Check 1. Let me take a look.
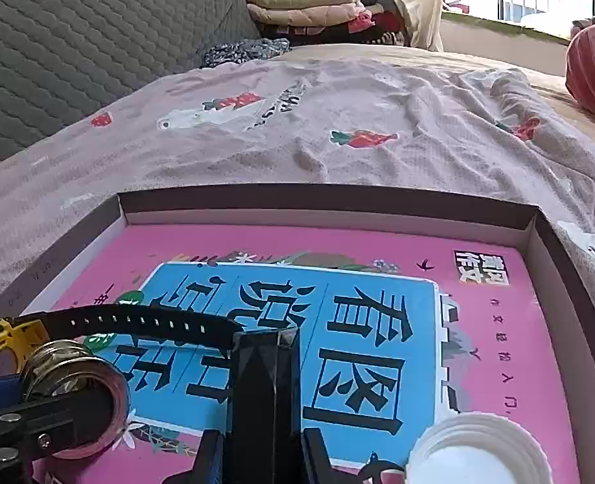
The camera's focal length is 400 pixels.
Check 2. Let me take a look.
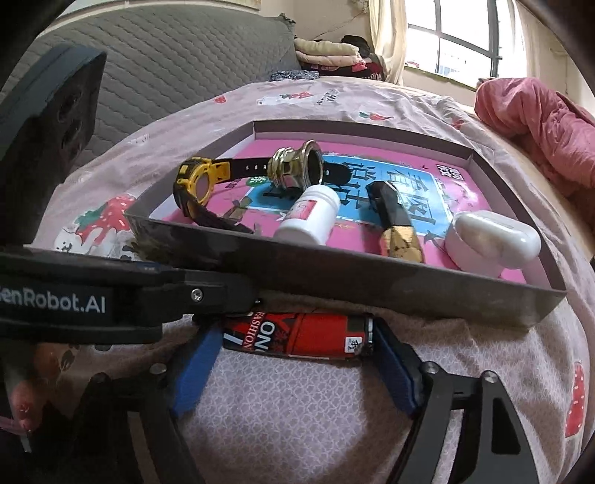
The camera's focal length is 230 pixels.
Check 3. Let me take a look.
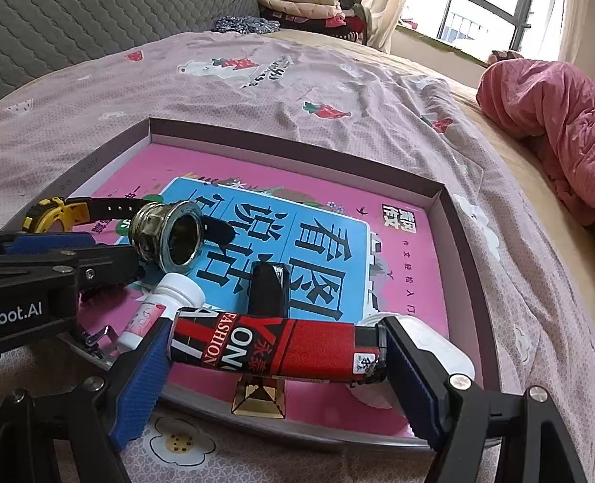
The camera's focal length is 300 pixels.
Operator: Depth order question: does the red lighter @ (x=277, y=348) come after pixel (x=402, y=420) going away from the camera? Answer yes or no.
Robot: no
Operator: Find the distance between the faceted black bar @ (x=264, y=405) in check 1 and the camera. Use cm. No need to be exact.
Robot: 10 centimetres
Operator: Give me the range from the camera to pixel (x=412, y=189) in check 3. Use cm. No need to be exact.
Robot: 26 centimetres
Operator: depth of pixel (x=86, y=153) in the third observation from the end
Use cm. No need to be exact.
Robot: 49 centimetres
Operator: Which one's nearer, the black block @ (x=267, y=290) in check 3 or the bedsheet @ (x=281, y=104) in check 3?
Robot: the black block
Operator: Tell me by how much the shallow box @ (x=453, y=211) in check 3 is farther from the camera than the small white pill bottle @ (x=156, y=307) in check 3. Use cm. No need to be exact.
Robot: 11 centimetres
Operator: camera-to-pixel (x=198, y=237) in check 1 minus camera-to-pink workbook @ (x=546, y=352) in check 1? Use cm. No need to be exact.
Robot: 11 centimetres
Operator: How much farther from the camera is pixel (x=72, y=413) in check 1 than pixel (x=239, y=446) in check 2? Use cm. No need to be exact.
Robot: 3 centimetres
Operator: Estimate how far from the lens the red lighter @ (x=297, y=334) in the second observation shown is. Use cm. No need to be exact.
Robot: 10 centimetres
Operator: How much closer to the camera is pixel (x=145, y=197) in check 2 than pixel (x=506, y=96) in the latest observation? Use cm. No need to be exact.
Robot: 50 centimetres
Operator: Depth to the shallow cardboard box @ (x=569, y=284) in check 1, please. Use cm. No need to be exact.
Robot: 17 centimetres
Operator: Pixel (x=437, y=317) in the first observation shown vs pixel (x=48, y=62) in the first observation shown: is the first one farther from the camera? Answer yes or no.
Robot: no
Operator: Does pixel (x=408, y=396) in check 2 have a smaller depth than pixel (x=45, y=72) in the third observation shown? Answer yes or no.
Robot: yes
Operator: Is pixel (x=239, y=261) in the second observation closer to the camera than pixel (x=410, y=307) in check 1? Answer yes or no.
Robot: yes
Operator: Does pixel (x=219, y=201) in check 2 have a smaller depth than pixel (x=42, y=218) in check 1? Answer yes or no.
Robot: yes
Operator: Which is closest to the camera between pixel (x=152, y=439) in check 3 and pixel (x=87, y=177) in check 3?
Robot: pixel (x=152, y=439) in check 3
